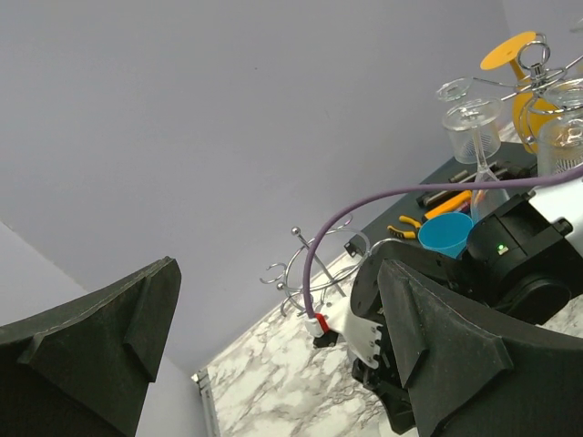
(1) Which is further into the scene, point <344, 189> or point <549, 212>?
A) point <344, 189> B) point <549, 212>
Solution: A) point <344, 189>
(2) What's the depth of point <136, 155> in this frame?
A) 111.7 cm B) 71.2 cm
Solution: B) 71.2 cm
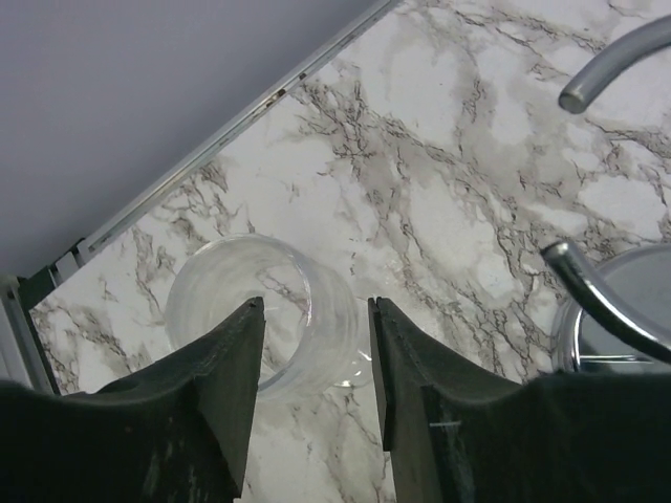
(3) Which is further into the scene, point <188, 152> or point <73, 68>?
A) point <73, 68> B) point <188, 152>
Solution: B) point <188, 152>
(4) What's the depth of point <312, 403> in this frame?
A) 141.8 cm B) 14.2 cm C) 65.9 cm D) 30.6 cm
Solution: D) 30.6 cm
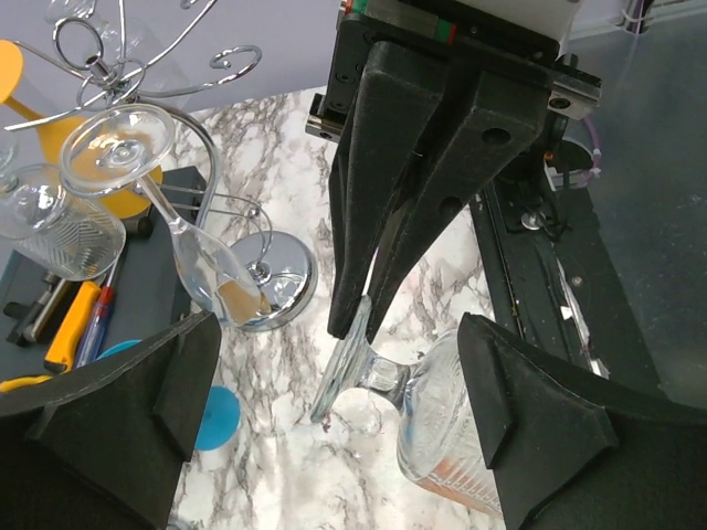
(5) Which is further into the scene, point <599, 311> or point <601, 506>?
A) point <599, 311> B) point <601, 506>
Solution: A) point <599, 311>
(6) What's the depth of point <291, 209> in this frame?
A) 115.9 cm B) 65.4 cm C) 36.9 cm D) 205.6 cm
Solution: B) 65.4 cm
